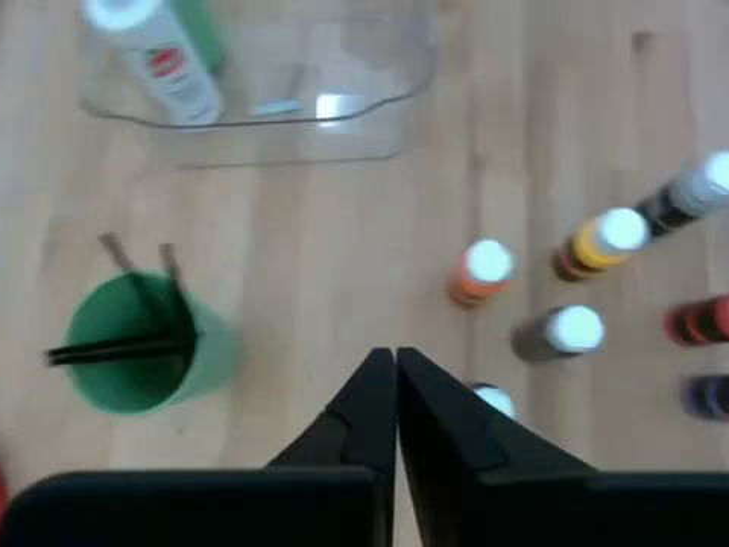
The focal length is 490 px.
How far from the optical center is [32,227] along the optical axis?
1.415 feet

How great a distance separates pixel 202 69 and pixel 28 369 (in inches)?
11.46

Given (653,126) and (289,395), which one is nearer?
(289,395)

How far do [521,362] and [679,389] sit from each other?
12.1cm

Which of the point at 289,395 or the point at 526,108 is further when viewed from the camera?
the point at 526,108

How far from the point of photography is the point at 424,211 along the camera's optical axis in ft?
1.394

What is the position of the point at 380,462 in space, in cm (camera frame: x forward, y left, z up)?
(6.0, -0.2, -2.3)

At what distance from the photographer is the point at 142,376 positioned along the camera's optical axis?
321 mm

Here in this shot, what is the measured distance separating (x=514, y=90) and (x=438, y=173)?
0.106m

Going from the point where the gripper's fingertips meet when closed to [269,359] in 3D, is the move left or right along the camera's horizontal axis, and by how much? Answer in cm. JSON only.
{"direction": "left", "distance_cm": 8.4}

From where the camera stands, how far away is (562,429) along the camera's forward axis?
0.383 metres

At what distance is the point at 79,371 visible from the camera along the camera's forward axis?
0.922 ft

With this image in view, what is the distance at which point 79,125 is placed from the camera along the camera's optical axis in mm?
454

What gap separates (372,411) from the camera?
74mm

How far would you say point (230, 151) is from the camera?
443 millimetres

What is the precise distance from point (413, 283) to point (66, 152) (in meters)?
0.344

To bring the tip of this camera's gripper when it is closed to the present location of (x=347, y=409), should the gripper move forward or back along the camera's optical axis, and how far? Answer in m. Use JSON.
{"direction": "back", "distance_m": 0.035}

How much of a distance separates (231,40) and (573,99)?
0.323m

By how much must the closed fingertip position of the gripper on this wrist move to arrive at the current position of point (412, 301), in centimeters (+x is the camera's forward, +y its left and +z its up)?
(29.8, -3.3, -0.3)

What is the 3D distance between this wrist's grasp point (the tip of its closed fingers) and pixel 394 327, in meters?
0.296

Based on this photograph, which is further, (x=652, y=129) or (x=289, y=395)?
(x=652, y=129)

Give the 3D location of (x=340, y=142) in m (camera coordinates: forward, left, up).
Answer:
(0.442, 0.022, 0.118)

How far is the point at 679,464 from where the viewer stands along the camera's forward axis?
1.232 ft

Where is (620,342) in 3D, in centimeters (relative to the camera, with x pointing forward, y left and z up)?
(39.6, -20.3, -5.5)

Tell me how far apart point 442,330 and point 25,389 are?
0.353 m
